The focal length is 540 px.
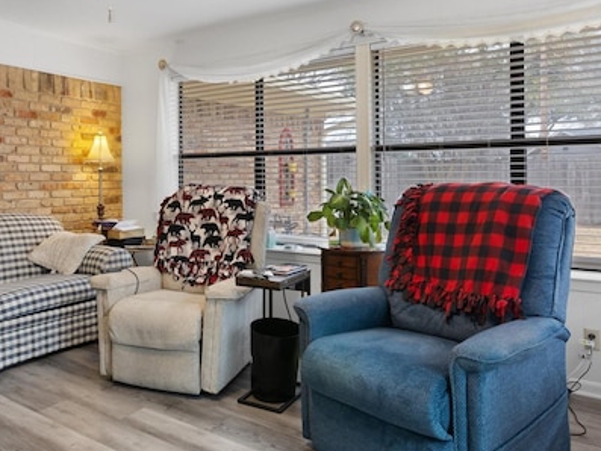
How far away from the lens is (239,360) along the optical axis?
312cm

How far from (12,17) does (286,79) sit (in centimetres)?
218

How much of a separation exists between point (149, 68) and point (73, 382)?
9.65ft

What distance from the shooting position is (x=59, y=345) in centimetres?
345

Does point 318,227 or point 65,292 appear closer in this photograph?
point 65,292

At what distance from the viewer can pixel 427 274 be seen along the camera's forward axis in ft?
8.19

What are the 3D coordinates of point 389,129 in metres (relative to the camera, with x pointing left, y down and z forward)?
(-0.60, -0.66, 3.72)

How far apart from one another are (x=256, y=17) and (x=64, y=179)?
214 centimetres

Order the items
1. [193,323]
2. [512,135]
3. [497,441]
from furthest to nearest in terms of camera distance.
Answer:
[512,135] > [193,323] > [497,441]

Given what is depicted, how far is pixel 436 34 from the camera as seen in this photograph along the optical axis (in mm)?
3402

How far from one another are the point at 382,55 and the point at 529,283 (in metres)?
2.03

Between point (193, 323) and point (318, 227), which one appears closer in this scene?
point (193, 323)

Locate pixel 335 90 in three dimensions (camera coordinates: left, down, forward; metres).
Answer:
(-0.25, -1.00, 3.93)

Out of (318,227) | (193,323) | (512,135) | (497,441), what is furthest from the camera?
(318,227)

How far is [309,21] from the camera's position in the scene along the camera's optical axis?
153 inches

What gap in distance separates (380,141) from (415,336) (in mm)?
1737

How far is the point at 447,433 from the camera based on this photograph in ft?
6.22

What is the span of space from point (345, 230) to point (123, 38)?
8.97 ft

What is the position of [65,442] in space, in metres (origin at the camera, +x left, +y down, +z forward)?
(1.04, 0.95, 2.35)

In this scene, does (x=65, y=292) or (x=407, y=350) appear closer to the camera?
(x=407, y=350)

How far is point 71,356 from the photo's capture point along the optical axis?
3.45 metres

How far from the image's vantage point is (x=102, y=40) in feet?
14.6

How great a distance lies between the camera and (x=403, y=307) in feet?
8.34
